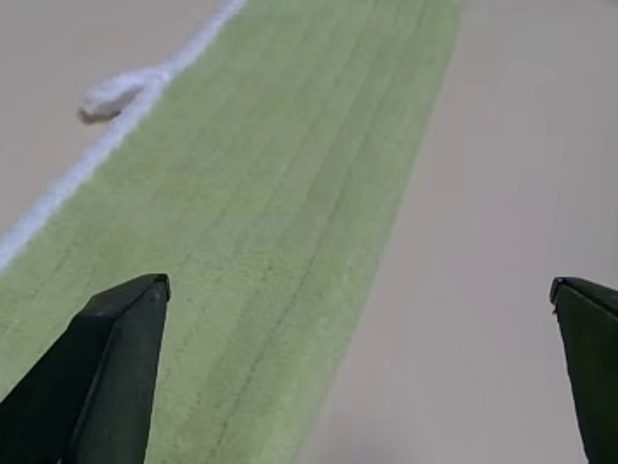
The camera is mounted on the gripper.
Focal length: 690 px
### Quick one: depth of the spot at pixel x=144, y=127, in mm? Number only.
271

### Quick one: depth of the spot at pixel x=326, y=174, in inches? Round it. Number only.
11

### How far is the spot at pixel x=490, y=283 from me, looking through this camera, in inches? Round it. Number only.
10

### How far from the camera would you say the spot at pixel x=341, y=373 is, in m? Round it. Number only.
0.22

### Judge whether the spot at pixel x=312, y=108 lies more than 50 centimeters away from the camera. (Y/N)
N.

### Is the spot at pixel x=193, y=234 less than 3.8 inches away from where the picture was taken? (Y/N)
N.

